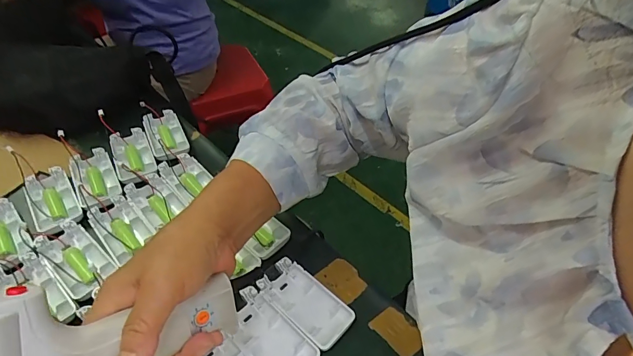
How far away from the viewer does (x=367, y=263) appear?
1.305 meters

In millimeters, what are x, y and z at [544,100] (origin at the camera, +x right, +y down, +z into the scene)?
(129, -44, 221)

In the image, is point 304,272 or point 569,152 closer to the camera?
point 569,152

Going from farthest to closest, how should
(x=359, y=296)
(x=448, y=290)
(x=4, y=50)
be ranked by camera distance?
(x=4, y=50) → (x=359, y=296) → (x=448, y=290)

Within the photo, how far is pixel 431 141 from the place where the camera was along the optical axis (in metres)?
0.274

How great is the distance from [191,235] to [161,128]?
287 mm

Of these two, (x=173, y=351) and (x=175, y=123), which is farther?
(x=175, y=123)

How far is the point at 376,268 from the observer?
4.328 feet

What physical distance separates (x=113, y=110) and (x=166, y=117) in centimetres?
6.5

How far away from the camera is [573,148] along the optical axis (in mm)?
211

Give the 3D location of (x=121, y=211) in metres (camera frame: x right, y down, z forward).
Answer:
(-0.214, 0.037, 0.429)

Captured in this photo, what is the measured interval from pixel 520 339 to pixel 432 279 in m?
0.071

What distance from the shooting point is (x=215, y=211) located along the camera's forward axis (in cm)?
29.4

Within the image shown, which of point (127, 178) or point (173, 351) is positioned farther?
point (127, 178)

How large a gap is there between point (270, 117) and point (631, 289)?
0.270 meters

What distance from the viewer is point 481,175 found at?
0.260 m

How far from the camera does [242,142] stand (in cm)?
35.5

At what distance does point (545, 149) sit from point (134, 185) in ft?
1.331

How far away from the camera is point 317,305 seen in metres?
0.371

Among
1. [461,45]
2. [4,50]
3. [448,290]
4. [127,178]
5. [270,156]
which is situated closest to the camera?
[461,45]

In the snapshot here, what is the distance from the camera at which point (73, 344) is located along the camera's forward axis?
0.731ft

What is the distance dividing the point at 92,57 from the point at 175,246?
38.9 cm

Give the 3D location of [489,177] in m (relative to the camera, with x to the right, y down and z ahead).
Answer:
(0.112, -0.001, 0.254)
